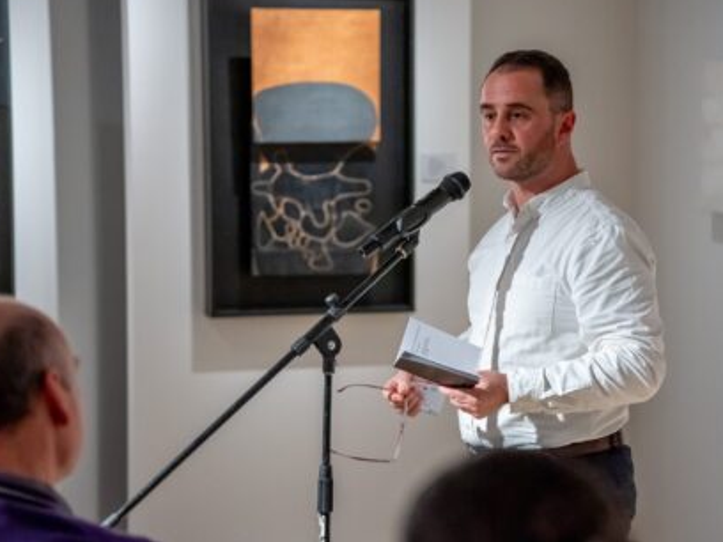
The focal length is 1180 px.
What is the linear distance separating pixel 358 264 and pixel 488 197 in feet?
2.03

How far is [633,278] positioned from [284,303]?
62.7 inches

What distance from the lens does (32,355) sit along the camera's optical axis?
1399mm

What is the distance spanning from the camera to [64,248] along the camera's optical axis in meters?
3.85

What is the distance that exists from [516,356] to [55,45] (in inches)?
81.0

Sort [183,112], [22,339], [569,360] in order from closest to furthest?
[22,339] → [569,360] → [183,112]

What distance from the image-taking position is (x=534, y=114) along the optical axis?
251 centimetres

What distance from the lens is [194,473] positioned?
3688 millimetres

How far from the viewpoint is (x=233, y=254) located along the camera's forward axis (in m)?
3.66

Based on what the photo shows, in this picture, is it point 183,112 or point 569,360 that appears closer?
point 569,360

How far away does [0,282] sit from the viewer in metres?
3.66

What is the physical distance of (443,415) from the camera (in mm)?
3816

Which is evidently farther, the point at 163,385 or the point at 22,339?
the point at 163,385

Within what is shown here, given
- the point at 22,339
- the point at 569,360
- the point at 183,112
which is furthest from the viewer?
the point at 183,112

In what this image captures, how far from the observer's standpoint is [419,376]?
236cm

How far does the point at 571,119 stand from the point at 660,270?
71.1 inches

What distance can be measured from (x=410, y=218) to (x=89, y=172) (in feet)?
5.59

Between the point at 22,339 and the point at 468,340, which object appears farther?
the point at 468,340

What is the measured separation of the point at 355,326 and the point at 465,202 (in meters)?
0.53

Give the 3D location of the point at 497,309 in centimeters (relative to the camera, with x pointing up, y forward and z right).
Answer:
(-8, 255, 29)

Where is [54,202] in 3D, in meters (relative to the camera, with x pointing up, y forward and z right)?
(0.21, 3.76, -0.96)

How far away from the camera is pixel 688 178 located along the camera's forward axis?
13.1 feet

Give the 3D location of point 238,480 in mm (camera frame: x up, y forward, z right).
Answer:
(-659, 3715, -386)
